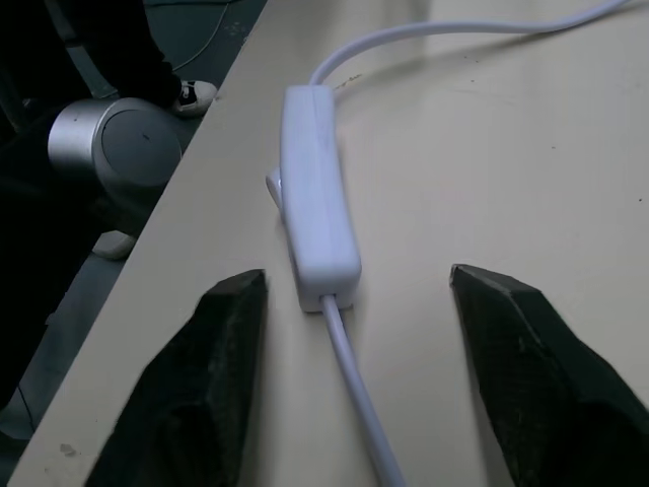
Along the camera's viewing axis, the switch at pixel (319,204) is 9.7 centimetres out.
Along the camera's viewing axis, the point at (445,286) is 10.9 centimetres out.
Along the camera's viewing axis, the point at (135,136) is 28.0 centimetres out.
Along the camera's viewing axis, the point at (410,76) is 14.9 centimetres out.
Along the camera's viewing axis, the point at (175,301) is 10.9 centimetres out.
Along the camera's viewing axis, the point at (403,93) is 14.5 centimetres out.
